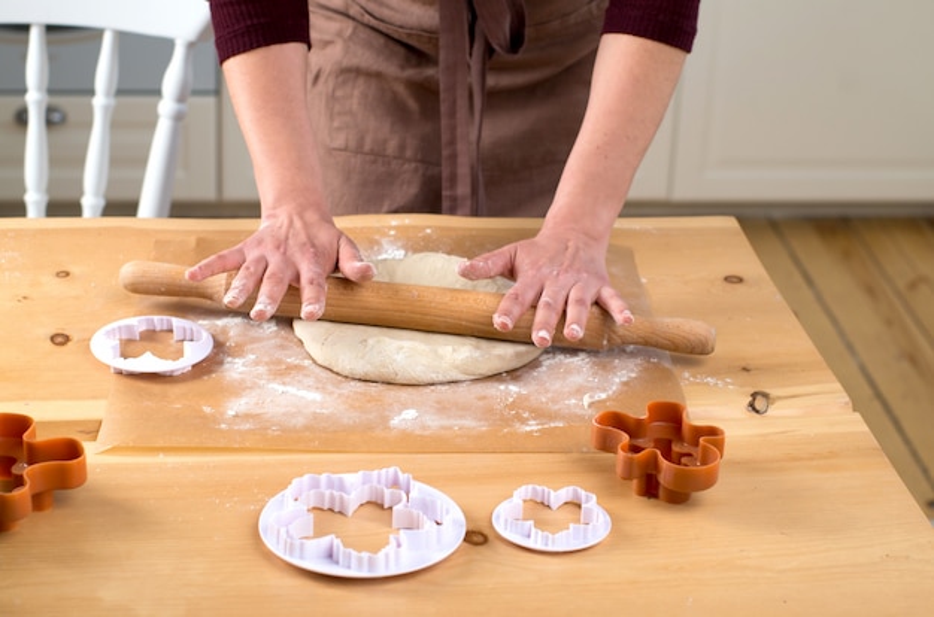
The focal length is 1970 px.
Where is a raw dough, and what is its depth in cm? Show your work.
Position in the image: (409, 343)
Opposite edges: (302, 340), (540, 349)
Size in the image = √((540 - 302)² + (349 - 340)²) = 238 px
Actual size ≈ 16.8 cm
Depth = focal length × actual size / size in the image = 1970 × 16.8 / 238 = 139.1 cm
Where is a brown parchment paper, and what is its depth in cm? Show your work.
Position in the image: (361, 412)
Opposite edges: (115, 385), (675, 376)
Size in the image = √((675 - 115)² + (385 - 376)²) = 560 px
Actual size ≈ 38.0 cm
Depth = focal length × actual size / size in the image = 1970 × 38.0 / 560 = 133.7 cm
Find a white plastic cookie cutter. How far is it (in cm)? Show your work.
Position in the image: (343, 497)
Opposite edges: (260, 522), (466, 525)
Size in the image = √((466 - 260)² + (525 - 522)²) = 206 px
Actual size ≈ 12.4 cm
Depth = focal length × actual size / size in the image = 1970 × 12.4 / 206 = 118.6 cm
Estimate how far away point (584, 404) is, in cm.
134.3
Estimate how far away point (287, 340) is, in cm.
141.7
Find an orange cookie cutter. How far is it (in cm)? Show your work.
Position in the image: (661, 450)
Opposite edges: (591, 426), (718, 470)
Size in the image = √((718 - 591)² + (470 - 426)²) = 134 px
Actual size ≈ 8.6 cm
Depth = focal length × actual size / size in the image = 1970 × 8.6 / 134 = 126.4 cm
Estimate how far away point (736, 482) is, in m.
1.253
